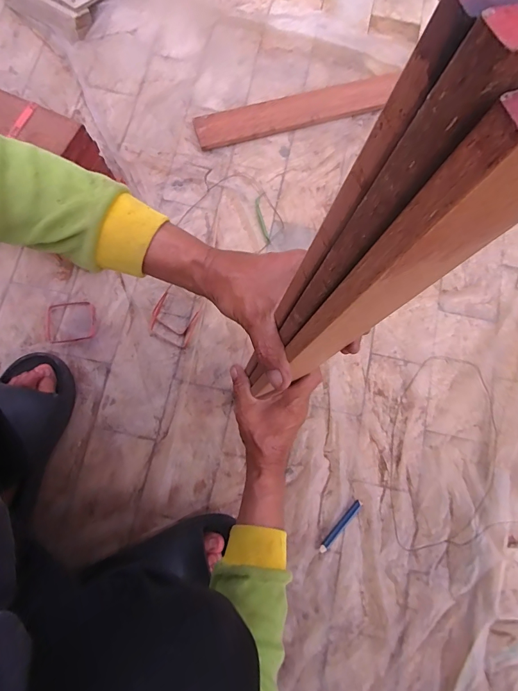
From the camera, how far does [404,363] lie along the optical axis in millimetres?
603

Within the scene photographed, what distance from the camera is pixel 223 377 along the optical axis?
591 mm

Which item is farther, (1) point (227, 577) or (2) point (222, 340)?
(2) point (222, 340)

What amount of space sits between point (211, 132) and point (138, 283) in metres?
0.305

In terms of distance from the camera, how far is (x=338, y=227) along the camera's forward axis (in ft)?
0.485

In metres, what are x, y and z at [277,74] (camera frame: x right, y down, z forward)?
(0.036, -0.523, 0.715)

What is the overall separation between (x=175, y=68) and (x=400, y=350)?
67.1 cm

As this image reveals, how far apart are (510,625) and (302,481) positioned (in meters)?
0.344

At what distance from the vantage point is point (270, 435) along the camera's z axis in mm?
395

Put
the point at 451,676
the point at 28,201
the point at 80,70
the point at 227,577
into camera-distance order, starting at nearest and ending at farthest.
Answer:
the point at 28,201
the point at 227,577
the point at 451,676
the point at 80,70

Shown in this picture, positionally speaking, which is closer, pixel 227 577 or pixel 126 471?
pixel 227 577

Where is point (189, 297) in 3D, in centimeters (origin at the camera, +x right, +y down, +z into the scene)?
(-11.5, -8.0, 61.7)

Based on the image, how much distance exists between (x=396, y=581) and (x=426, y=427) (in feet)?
0.737

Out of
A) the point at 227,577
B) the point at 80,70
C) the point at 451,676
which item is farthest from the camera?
the point at 80,70

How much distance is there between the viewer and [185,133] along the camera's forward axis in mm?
676

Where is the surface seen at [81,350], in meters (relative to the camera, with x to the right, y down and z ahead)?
(-0.285, 0.009, 0.597)

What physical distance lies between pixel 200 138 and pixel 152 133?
9.2 centimetres

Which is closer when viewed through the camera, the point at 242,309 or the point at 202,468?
the point at 242,309

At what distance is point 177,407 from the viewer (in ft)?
1.900

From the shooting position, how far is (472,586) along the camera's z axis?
520mm

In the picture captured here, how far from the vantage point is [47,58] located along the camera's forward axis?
70.8 cm

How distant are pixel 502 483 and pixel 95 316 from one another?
2.208 feet

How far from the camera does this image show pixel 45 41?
0.712 m
